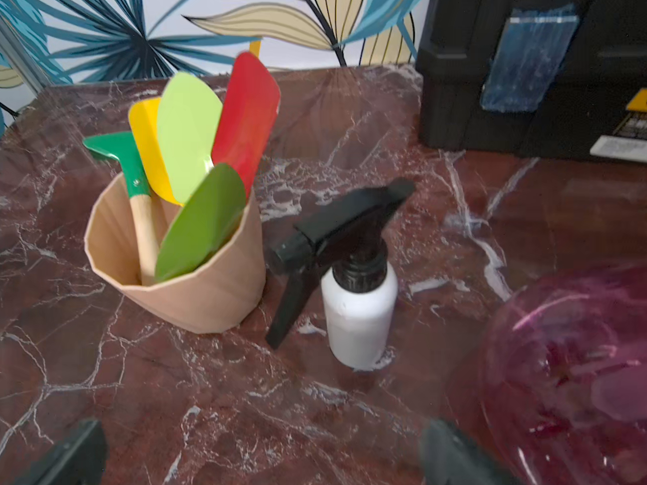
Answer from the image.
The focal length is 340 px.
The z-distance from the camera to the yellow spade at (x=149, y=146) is 0.270 meters.
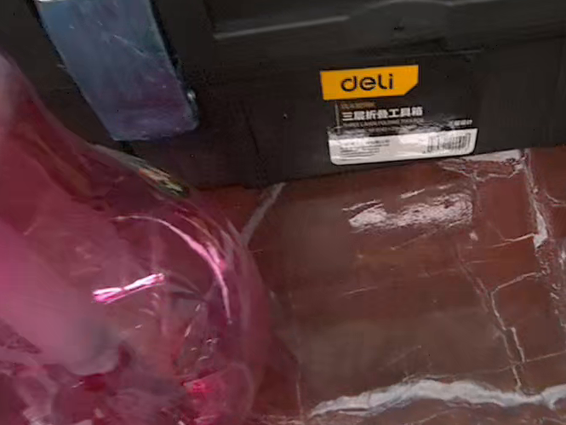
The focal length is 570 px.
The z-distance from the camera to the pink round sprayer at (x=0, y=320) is 0.188 meters.
